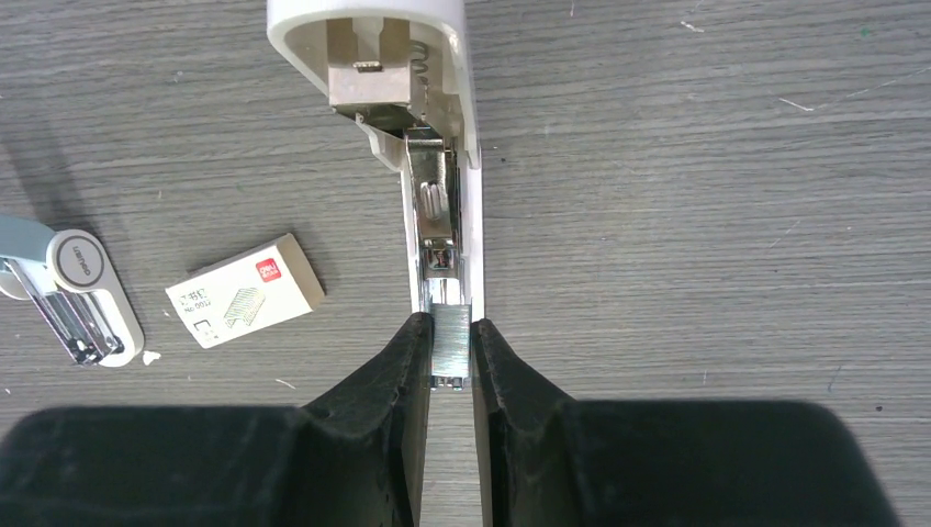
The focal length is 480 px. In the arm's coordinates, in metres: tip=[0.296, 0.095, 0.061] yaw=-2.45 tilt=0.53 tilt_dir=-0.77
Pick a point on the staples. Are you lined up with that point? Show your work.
Staples: at (450, 343)
Where the gripper would land: (450, 326)
Offset right in the picture: about 0.000 m
Offset up in the picture: about -0.004 m
Picture right, in the arm's axes = (cos(yaw), sin(yaw)) = (cos(-2.45), sin(-2.45)) = (-0.770, -0.638)
Picture up, in the arm's axes = (-sin(yaw), cos(yaw)) = (0.638, -0.770)
Move = offset right * picture right + offset up * picture up = 0.000 * (-0.770, -0.638) + (-0.004) * (0.638, -0.770) = (-0.003, 0.003) m
Target = tip + move = (0.296, 0.095) + (-0.003, 0.003) = (0.293, 0.098) m
Distance to move = sqrt((-0.003)^2 + 0.003^2) = 0.004 m
Lined up (within 0.02 m)? 0.004 < 0.02, so yes
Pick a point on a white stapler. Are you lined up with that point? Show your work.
White stapler: at (373, 38)
Where the gripper would land: (450, 326)
Offset right in the picture: about -0.006 m
Offset up in the picture: about 0.075 m
Picture right, in the arm's axes = (cos(yaw), sin(yaw)) = (cos(-2.45), sin(-2.45)) = (-0.770, -0.638)
Picture up, in the arm's axes = (-sin(yaw), cos(yaw)) = (0.638, -0.770)
Move = offset right * picture right + offset up * picture up = -0.006 * (-0.770, -0.638) + 0.075 * (0.638, -0.770) = (0.052, -0.054) m
Target = tip + move = (0.296, 0.095) + (0.052, -0.054) = (0.348, 0.041) m
Distance to move = sqrt(0.052^2 + (-0.054)^2) = 0.075 m
Lined up (within 0.02 m)? 0.075 >= 0.02, so no
